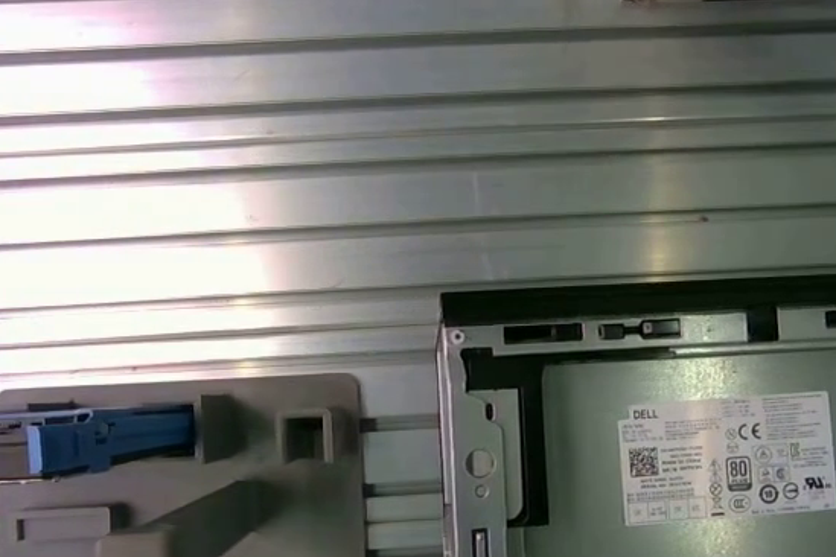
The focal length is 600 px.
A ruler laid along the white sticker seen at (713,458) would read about 77 millimetres.
